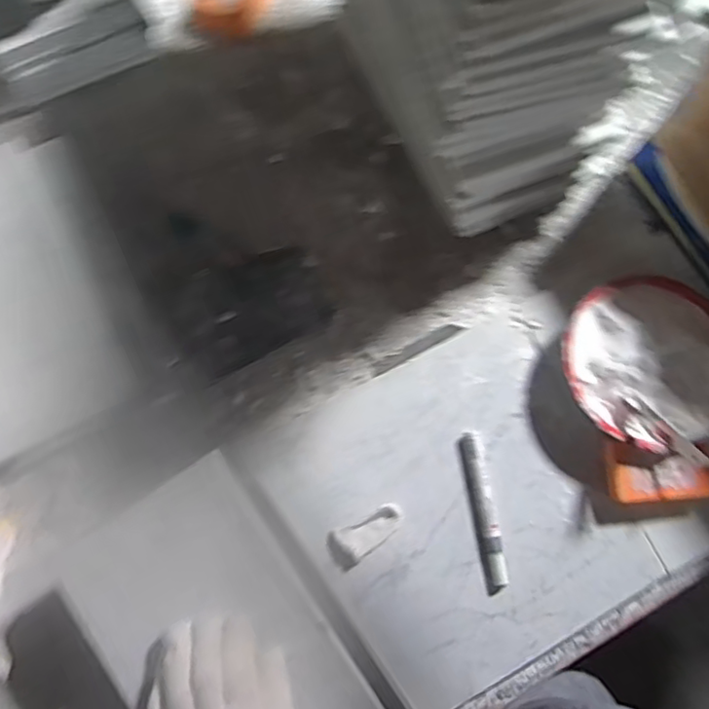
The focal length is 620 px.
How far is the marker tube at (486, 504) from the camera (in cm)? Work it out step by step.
Edge pixels: (468, 431), (500, 592)
True size ~ 15.8 cm
Size in the image = sqrt((500 - 468)**2 + (592 - 431)**2) = 164 px
Distance from the camera = focal length * true size / size in the image = 620 * 15.8 / 164 = 59.7 cm
